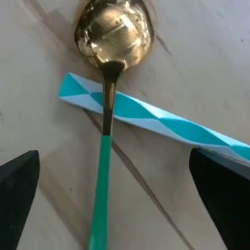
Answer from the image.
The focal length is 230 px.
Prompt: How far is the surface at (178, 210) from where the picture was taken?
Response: 118 mm

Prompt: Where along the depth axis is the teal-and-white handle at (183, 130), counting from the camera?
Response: 110 mm

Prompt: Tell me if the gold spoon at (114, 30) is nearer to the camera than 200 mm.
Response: yes

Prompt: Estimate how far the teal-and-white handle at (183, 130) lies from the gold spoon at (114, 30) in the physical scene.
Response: 57 mm

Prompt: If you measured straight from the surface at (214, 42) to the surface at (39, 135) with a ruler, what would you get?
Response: 106 mm

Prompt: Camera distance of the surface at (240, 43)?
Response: 128 mm

